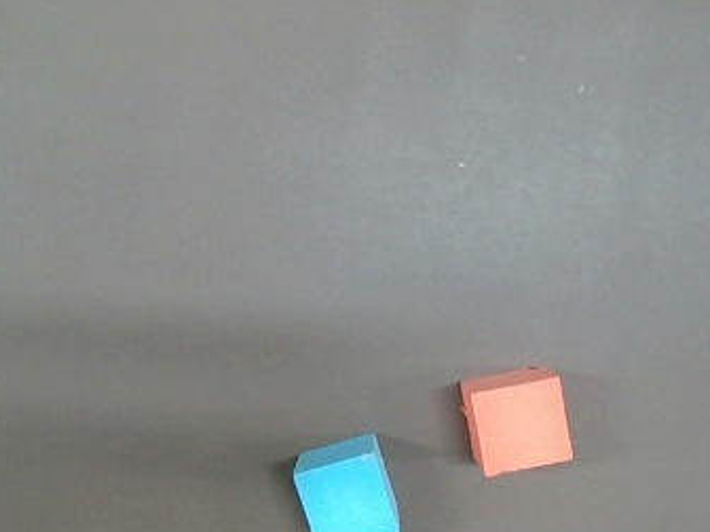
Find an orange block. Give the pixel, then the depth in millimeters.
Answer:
(516, 419), 544 millimeters

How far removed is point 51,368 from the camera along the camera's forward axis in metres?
0.608

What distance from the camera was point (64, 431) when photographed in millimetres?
609

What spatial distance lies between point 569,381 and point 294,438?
0.209 meters

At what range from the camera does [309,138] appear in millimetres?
600

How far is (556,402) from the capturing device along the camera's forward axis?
543 mm

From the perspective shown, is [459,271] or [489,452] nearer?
[489,452]

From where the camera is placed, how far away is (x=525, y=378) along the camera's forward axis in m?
0.560

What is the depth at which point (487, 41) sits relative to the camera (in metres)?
0.596

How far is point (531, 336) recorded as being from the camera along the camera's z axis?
1.970 ft

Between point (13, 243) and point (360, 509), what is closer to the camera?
point (360, 509)

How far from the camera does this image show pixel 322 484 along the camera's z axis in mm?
550

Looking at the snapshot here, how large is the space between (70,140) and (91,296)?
0.373 feet

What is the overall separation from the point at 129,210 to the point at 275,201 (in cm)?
10.6

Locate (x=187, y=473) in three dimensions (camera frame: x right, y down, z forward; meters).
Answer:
(-0.126, 0.156, 0.608)

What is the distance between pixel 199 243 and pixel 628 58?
0.339 metres

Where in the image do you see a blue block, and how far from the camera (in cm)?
(347, 497), 55.0 cm

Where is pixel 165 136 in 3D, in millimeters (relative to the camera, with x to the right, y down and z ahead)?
(-136, -93, 602)
